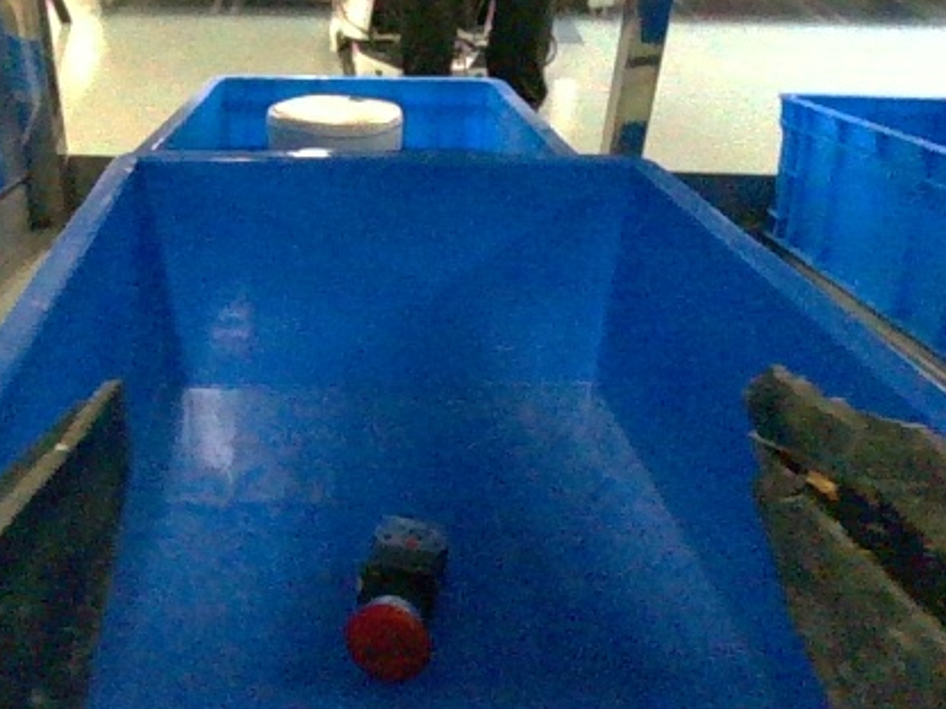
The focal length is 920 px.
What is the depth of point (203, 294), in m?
0.63
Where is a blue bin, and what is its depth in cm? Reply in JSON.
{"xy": [878, 212], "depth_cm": 83.7}
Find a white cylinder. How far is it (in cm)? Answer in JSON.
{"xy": [321, 121], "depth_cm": 92.3}
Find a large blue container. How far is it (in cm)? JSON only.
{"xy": [453, 114], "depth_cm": 105.8}
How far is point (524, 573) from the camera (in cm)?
48.2
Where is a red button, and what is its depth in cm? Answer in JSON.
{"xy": [387, 637], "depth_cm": 40.6}
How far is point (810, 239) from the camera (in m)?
0.96
